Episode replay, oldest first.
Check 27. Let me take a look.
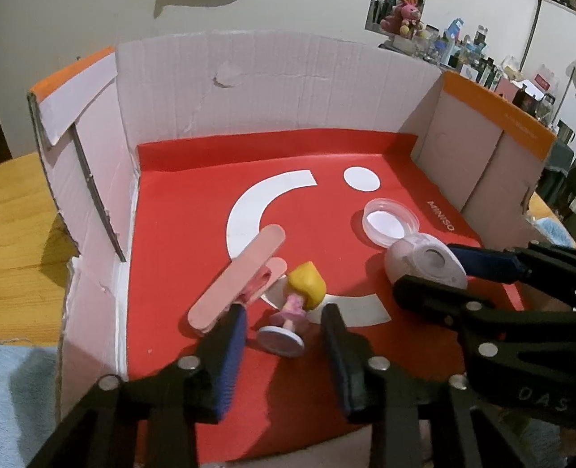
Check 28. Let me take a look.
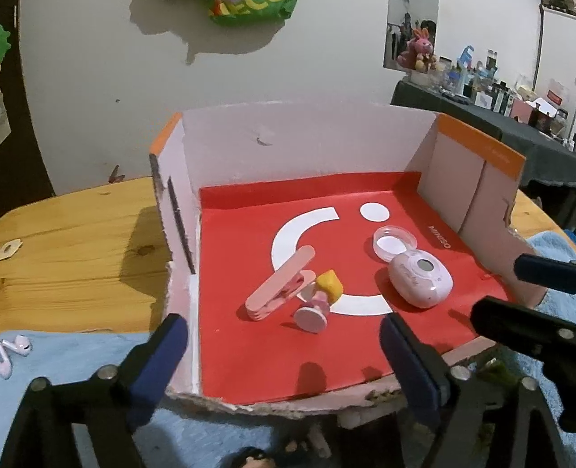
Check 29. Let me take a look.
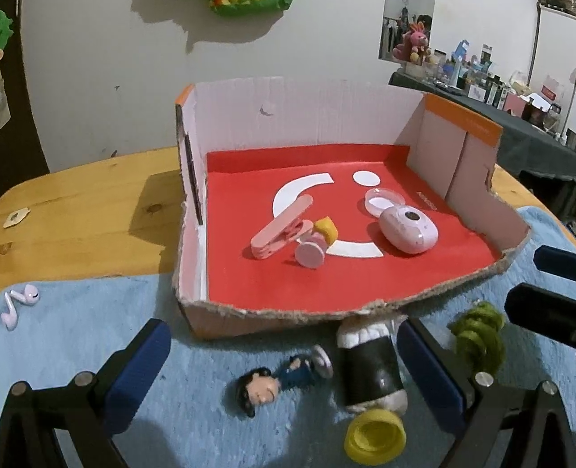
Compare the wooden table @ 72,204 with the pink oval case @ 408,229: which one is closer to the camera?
pink oval case
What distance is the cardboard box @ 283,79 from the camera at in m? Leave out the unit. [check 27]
0.18
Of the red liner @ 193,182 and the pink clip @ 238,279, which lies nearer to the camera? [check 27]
pink clip
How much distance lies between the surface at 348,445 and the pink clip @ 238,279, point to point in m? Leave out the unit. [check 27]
0.09
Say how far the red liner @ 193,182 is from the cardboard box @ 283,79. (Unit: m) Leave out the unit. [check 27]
0.10
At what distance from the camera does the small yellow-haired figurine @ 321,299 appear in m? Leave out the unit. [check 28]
0.17
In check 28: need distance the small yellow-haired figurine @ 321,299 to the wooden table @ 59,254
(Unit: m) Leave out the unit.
0.29
